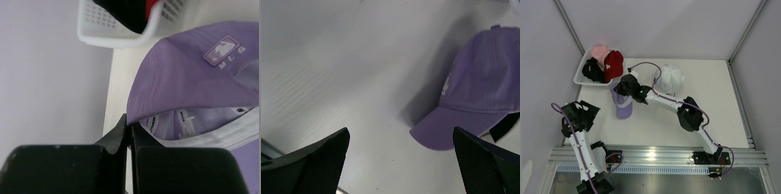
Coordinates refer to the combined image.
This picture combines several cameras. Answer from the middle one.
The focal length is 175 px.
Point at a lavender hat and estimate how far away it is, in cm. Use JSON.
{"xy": [490, 85], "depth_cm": 23.8}
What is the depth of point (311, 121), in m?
0.238
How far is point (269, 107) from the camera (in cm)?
20.6
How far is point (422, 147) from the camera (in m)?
0.383
